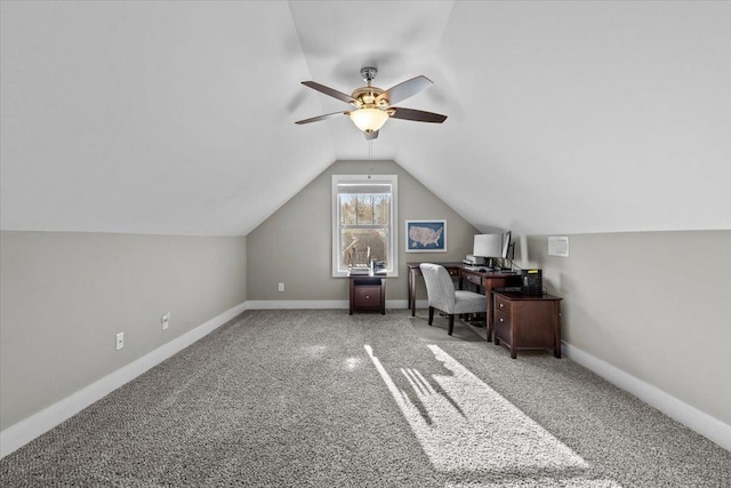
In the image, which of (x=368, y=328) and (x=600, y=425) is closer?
(x=600, y=425)

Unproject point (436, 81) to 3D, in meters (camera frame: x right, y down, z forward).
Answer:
(0.57, -1.28, 2.55)

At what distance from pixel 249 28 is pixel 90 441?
2476mm

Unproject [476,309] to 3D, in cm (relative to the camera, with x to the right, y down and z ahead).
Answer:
(130, 76, 376)

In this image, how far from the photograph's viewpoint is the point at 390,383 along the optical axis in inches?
99.7

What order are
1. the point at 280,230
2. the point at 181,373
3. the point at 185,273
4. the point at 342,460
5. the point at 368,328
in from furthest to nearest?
the point at 280,230 > the point at 368,328 > the point at 185,273 > the point at 181,373 > the point at 342,460

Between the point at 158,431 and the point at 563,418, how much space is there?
246 cm

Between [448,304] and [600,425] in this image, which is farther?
[448,304]

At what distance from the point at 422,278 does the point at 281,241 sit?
7.70 feet

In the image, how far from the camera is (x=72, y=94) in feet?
4.27

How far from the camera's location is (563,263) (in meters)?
3.17

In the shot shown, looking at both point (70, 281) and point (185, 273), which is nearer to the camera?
point (70, 281)

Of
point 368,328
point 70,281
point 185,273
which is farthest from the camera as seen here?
point 368,328

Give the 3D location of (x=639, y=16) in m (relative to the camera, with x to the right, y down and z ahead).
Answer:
(1.03, -0.85, 1.21)

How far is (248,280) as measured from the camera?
17.1 ft

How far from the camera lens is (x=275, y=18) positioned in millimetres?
1875

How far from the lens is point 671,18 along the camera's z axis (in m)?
1.14

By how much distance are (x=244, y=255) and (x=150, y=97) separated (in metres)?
3.78

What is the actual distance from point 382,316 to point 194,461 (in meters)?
3.26

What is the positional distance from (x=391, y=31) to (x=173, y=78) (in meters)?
1.35

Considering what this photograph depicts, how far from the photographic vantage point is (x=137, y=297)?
2.72 metres

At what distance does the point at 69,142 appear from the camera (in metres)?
1.47

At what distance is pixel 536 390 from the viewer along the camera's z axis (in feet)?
7.86
